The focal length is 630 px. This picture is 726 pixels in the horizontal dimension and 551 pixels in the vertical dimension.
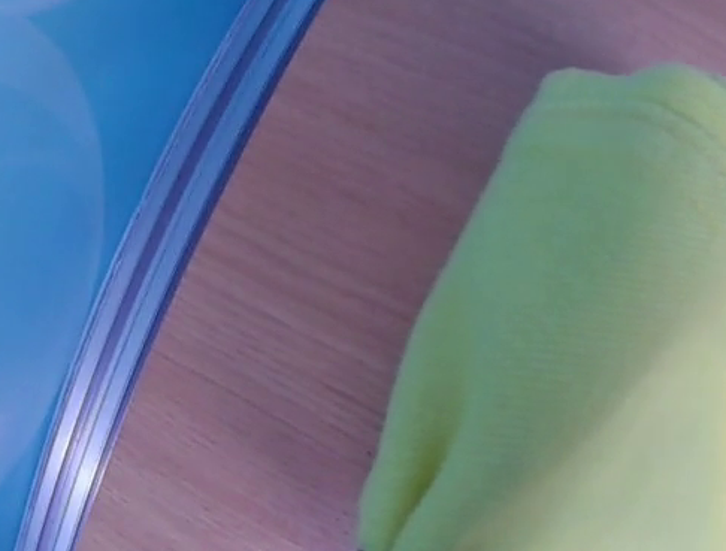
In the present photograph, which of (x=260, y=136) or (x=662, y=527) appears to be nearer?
(x=662, y=527)

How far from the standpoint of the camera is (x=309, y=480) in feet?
0.88

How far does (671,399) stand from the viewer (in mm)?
225

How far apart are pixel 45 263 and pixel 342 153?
0.515 feet

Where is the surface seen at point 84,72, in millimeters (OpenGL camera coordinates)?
(-128, 92, -254)

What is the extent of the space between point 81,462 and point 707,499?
31.8 cm

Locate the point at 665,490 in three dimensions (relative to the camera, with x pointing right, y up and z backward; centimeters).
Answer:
(12.2, -8.7, -22.2)

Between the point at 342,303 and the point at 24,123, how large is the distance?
0.533 feet

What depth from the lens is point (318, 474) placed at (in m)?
0.27

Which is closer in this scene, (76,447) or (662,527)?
(662,527)

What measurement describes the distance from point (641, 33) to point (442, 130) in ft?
0.36

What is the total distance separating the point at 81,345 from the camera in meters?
0.32

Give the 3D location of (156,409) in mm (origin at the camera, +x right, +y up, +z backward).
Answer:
(-100, -64, -285)

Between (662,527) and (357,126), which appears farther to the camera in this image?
(357,126)

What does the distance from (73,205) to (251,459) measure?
0.495 ft

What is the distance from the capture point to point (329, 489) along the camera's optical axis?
26.7cm

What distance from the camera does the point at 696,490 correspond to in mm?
224

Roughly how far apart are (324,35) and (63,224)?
0.519ft

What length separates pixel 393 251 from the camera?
0.27 m

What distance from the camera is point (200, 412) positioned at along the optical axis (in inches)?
11.06

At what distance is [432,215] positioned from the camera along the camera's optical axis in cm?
26.9
